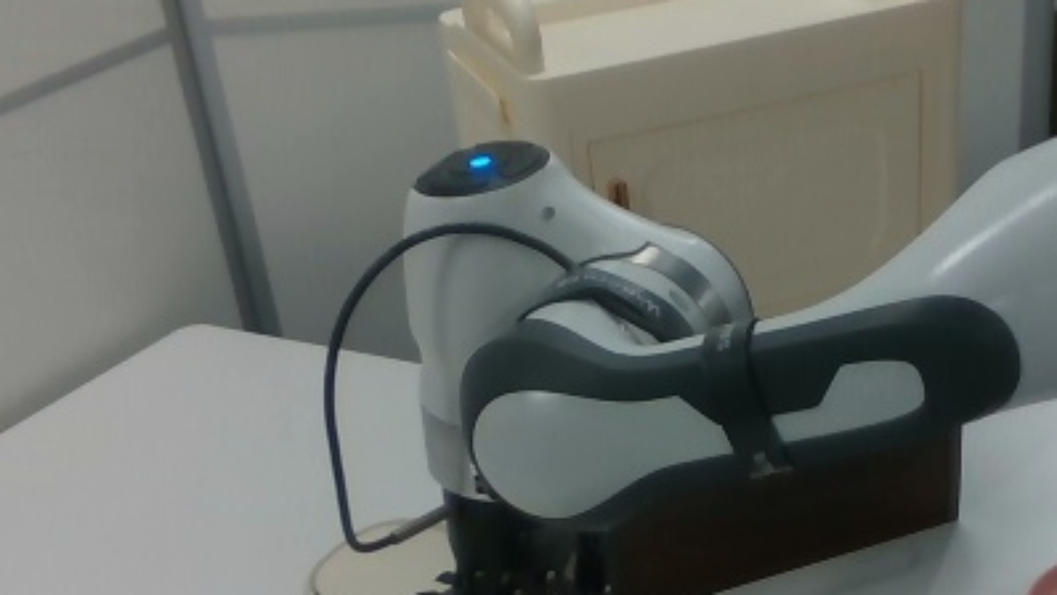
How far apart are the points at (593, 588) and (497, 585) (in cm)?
9.1
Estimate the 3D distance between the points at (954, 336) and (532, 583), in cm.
37.9
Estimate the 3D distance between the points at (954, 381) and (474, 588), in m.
0.361
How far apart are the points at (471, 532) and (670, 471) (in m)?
0.216
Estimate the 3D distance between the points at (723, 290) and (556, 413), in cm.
13.2
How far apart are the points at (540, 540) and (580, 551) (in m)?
0.102
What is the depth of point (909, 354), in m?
0.650
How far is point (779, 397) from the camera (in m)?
0.674
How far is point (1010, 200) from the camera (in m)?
0.656
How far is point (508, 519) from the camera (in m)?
0.885
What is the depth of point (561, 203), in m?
0.782
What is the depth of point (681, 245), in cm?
79.1
